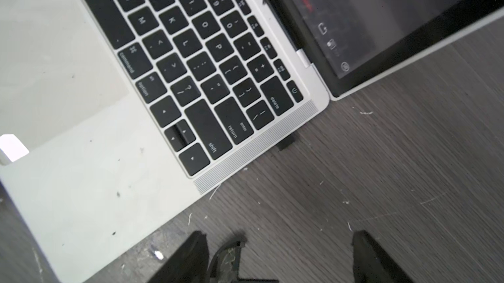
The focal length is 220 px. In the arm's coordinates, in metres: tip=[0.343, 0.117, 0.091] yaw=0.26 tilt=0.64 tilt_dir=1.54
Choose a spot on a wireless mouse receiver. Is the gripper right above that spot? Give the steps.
Wireless mouse receiver: pixel (289, 143)
Going straight down, the gripper lands at: (264, 199)
Error right in the image ≈ 0.019 m
Error up in the image ≈ 0.040 m
Image right, in the arm's axes = (cos(yaw), sin(yaw)) = (cos(0.26), sin(0.26)) = (0.966, 0.257)
Image up, in the arm's axes = (-sin(yaw), cos(yaw)) = (-0.257, 0.966)
Move = error right · image right + error up · image up = 0.019 · (0.966, 0.257) + 0.040 · (-0.257, 0.966) = (0.008, 0.044) m
Target = tip + move = (0.343, 0.117) + (0.008, 0.044) = (0.351, 0.161) m
Length of the move = √(0.008² + 0.044²) = 0.045 m
Lined up (within 0.02 m)? 0.045 ≥ 0.02, so no
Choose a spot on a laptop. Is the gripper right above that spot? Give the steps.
Laptop: pixel (80, 189)
Going straight down, the gripper lands at: (264, 199)
Error right in the image ≈ -0.122 m
Error up in the image ≈ 0.010 m
Image right, in the arm's axes = (cos(yaw), sin(yaw)) = (cos(0.26), sin(0.26)) = (0.966, 0.257)
Image up, in the arm's axes = (-sin(yaw), cos(yaw)) = (-0.257, 0.966)
Move = error right · image right + error up · image up = -0.122 · (0.966, 0.257) + 0.010 · (-0.257, 0.966) = (-0.120, -0.022) m
Target = tip + move = (0.343, 0.117) + (-0.120, -0.022) = (0.223, 0.095) m
Length of the move = √((-0.120)² + (-0.022)²) = 0.122 m
Lined up (within 0.02 m)? 0.122 ≥ 0.02, so no
